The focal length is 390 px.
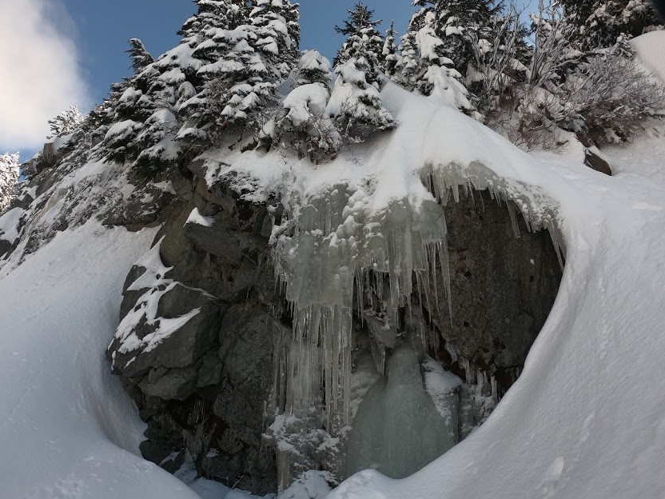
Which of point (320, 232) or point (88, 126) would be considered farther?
point (88, 126)

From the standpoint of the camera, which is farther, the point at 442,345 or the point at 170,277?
the point at 170,277

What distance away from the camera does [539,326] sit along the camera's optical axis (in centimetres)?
730

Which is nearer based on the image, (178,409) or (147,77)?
(178,409)

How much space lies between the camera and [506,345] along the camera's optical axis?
7425 millimetres

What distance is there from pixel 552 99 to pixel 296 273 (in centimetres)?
969

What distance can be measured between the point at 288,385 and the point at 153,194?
8.36 m

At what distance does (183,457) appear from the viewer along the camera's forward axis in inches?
362

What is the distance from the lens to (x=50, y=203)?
16.0m

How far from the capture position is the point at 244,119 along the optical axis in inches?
402

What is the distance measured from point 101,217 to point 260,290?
316 inches

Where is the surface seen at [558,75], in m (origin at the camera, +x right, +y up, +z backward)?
(7.84, 6.03, -13.28)

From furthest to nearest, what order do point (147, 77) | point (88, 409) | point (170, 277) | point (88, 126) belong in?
point (88, 126) → point (147, 77) → point (170, 277) → point (88, 409)

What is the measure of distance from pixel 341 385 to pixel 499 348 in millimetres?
3271

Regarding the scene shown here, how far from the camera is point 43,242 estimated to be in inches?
554

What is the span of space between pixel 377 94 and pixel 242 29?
16.0 ft

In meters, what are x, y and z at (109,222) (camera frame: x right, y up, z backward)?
(-7.55, 0.91, -13.27)

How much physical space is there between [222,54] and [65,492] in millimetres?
11062

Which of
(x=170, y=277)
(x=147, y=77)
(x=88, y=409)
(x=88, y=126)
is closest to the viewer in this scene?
(x=88, y=409)

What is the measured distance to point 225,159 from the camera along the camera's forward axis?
10.2m

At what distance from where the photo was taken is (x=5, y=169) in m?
34.0

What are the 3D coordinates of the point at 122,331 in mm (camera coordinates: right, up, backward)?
(-4970, -1942, -9271)

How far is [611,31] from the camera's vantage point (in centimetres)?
1572
